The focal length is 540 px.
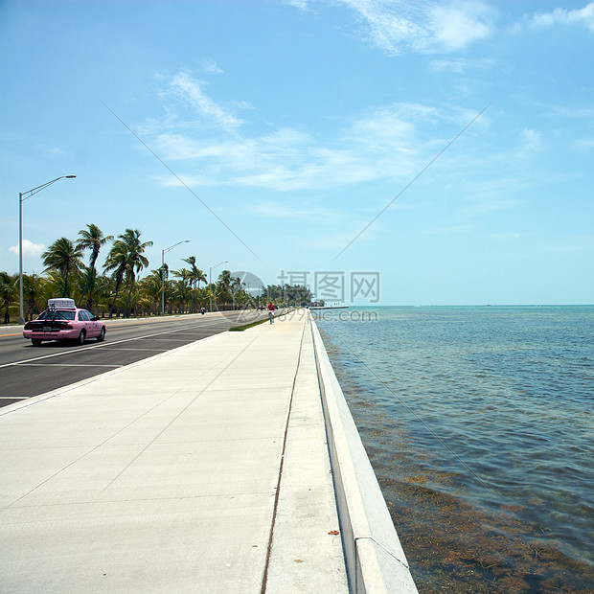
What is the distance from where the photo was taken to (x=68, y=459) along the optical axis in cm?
608

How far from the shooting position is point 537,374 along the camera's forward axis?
2002cm

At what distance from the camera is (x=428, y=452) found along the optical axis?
335 inches

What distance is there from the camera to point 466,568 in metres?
4.79

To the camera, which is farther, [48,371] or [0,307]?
[0,307]

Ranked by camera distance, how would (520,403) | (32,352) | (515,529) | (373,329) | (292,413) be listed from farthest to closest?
(373,329), (32,352), (520,403), (292,413), (515,529)

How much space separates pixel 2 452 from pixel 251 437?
295cm

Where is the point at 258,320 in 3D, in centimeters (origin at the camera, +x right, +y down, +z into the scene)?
(-349, 211, 4866)

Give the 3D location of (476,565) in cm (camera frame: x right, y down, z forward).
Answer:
(162, 242, 486)

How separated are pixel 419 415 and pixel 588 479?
4275 millimetres

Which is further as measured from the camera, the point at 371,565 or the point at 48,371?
the point at 48,371

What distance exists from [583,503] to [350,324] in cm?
6582

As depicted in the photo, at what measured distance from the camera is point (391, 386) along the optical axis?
15734 millimetres

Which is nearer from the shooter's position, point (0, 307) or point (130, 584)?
point (130, 584)

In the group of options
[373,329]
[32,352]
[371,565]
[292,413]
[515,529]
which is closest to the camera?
[371,565]

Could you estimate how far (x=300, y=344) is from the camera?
21.2 meters

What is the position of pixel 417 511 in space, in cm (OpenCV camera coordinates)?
(135, 240, 605)

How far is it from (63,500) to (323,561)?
2543mm

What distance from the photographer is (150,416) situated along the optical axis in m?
8.23

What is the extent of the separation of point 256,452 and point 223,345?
15102 mm

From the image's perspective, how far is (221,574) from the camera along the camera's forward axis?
360 centimetres

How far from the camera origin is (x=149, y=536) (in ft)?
13.6

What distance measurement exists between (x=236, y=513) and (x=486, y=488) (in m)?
3.83
